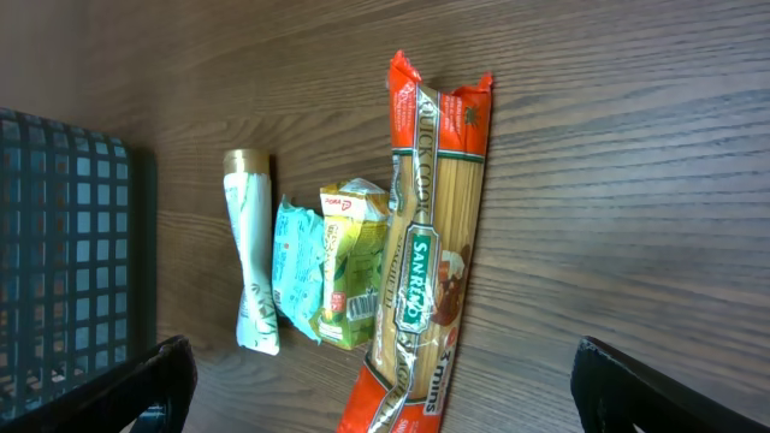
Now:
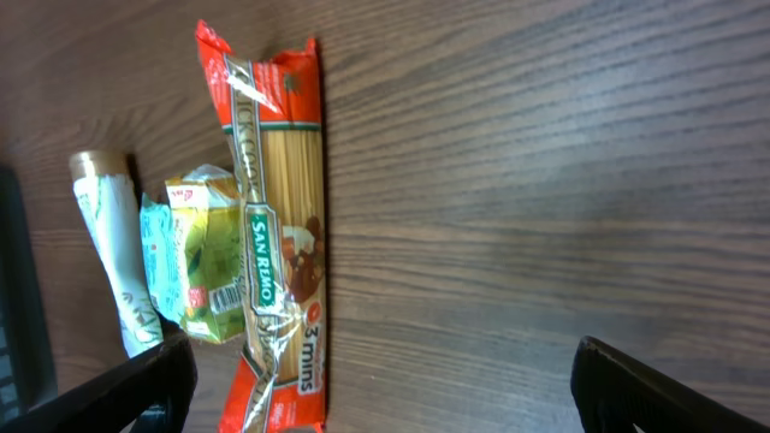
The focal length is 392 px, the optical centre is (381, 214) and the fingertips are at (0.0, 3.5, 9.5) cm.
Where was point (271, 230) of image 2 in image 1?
[432, 252]
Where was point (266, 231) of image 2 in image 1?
[426, 252]
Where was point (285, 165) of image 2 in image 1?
[453, 192]
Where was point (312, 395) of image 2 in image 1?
[432, 417]
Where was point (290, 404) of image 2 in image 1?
[413, 423]
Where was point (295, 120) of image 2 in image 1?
[468, 151]
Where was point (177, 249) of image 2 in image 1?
[326, 254]
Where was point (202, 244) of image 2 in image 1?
[349, 253]
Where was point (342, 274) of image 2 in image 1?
[479, 304]
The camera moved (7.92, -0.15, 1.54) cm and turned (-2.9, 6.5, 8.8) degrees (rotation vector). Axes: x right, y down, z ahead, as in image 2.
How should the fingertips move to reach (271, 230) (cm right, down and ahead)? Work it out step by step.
Match in image 1: (432, 252)
Lens distortion: small
With the camera's turn undone = (432, 252) rotated by (2.9, -6.5, -8.8) degrees = (391, 227)
Shift in x = 391 - 271 = 120 px
Pixels from centre = 391 - 381 = 10 px
Depth = (focal length * move right - pixels from centre * move ahead) / shift = (392 * 7.92 - 10 * 1.54) / 120 = (3104.64 - 15.4) / 120 = 3089.24 / 120 = 25.7 cm
Right of the camera = (x - centre x) * depth / focal length = (271 - 381) * 25.7 / 392 = -7.2 cm
Down from the camera = (y - centre y) * depth / focal length = (230 - 214) * 25.7 / 392 = 1.0 cm
Offset = (right, down, depth) - fingertips = (-7.2, 1.0, 25.7) - (0.0, 3.5, 9.5) = (-7.2, -2.5, 16.2) cm
Would closing now pinch that exact spot? no
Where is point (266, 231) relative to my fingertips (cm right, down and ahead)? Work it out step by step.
Match in image 1: (426, 252)
Lens distortion: small
With the camera's turn undone = (426, 252) rotated by (2.9, -6.5, -8.8) degrees = (385, 228)
Shift in x = 385 - 266 = 119 px
Pixels from centre = 385 - 381 = 4 px
Depth = (focal length * move right - pixels from centre * move ahead) / shift = (392 * 7.92 - 4 * 1.54) / 119 = (3104.64 - 6.16) / 119 = 3098.48 / 119 = 26.0 cm
Right of the camera = (x - centre x) * depth / focal length = (266 - 381) * 26.0 / 392 = -7.6 cm
Down from the camera = (y - centre y) * depth / focal length = (231 - 214) * 26.0 / 392 = 1.1 cm
Offset = (right, down, depth) - fingertips = (-7.6, 1.1, 26.0) - (0.0, 3.5, 9.5) = (-7.6, -2.4, 16.5) cm
Would closing now pinch that exact spot? no
